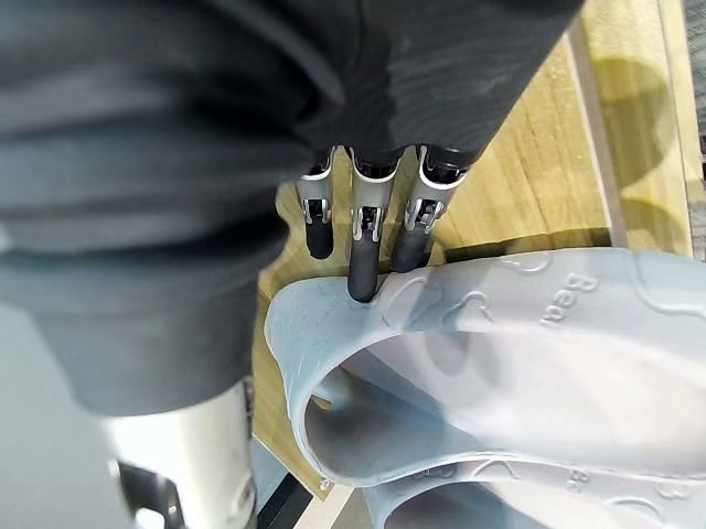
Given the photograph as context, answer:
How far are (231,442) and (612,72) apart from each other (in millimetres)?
129

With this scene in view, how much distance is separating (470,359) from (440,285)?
0.033m

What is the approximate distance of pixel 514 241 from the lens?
0.112 m

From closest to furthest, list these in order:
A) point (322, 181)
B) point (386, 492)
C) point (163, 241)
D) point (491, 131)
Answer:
point (163, 241) < point (491, 131) < point (322, 181) < point (386, 492)

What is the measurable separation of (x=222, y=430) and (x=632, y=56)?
133 millimetres

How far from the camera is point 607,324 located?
88 millimetres

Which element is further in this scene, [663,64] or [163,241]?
[663,64]

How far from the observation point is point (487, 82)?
0.055 m

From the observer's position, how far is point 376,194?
10.9 centimetres

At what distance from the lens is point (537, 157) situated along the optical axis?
0.295 feet

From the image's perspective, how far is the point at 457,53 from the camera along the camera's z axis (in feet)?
0.160

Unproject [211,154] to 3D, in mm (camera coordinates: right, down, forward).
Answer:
(-16, -15, 41)

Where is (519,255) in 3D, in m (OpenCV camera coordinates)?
(0.059, -0.007, 0.111)

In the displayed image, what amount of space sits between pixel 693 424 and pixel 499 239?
8.2 cm

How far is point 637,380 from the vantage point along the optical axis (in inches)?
3.99

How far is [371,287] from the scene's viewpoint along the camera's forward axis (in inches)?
5.50

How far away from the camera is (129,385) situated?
4.9 centimetres

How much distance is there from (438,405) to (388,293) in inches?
2.46

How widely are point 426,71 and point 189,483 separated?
3.05 inches

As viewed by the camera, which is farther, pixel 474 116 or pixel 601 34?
pixel 601 34

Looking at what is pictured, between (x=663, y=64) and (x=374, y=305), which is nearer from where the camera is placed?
(x=663, y=64)

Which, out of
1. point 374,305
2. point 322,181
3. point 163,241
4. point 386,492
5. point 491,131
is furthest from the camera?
point 386,492

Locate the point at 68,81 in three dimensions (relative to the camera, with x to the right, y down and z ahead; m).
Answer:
(-0.027, -0.019, 0.032)
